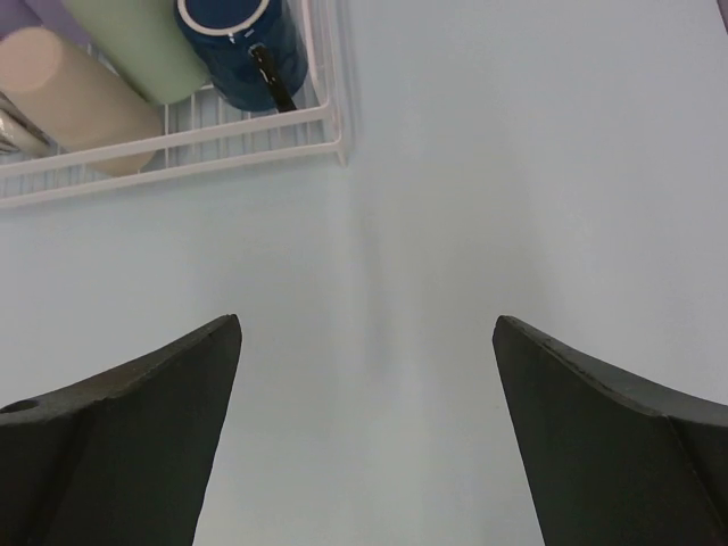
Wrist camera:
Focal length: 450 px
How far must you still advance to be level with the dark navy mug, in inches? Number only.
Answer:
9.9
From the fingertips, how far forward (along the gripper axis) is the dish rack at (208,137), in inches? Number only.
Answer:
8.3
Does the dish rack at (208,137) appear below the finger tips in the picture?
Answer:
no
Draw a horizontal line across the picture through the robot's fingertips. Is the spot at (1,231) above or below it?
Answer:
above
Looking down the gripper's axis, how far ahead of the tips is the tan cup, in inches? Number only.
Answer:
8.3
